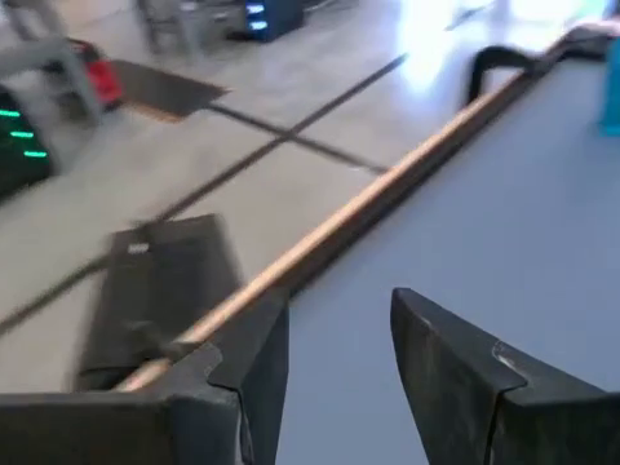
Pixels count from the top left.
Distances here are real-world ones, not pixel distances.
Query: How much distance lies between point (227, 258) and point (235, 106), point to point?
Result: 1.796 m
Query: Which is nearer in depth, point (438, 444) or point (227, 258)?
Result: point (438, 444)
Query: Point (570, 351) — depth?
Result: 0.312 m
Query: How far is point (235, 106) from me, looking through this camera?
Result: 2.454 m
